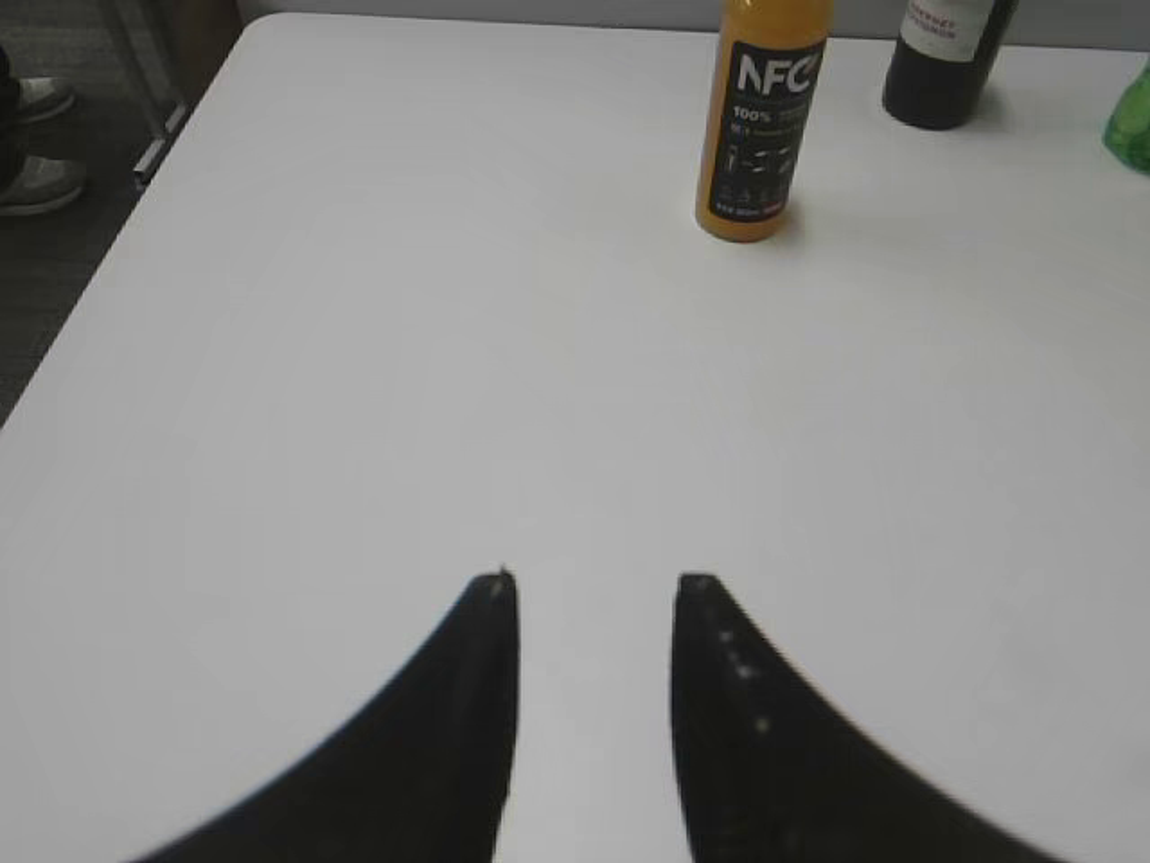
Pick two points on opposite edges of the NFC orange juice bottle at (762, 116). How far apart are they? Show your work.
Real size ≈ 4.9 cm
Edge pixels: (711, 108), (804, 124)
Size in the image = sqrt((804 - 711)^2 + (124 - 108)^2) = 94 px
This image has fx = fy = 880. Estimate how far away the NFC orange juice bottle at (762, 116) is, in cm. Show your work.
Distance from the camera = focal length * real size / size in the image = 880 * 4.9 / 94 = 45.9 cm
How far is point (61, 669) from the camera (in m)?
0.359
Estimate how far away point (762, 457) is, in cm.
42.0
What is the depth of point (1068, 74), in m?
0.625
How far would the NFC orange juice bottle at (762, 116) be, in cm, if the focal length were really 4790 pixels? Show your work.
Distance from the camera = focal length * real size / size in the image = 4790 * 4.9 / 94 = 249.7 cm
